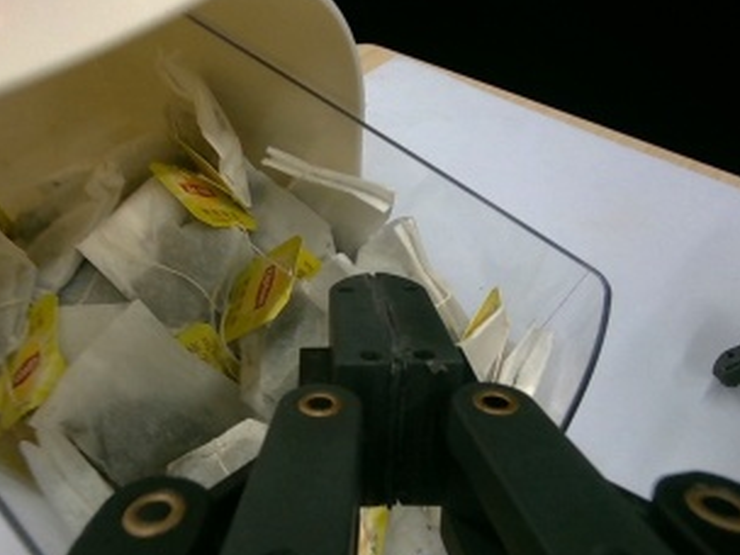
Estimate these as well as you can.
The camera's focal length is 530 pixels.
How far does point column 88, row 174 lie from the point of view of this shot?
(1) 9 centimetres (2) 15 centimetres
2
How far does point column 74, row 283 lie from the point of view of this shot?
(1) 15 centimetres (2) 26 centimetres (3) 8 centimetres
1
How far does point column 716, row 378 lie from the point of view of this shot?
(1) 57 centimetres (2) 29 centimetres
2
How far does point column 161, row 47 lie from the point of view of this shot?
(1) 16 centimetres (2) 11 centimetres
1
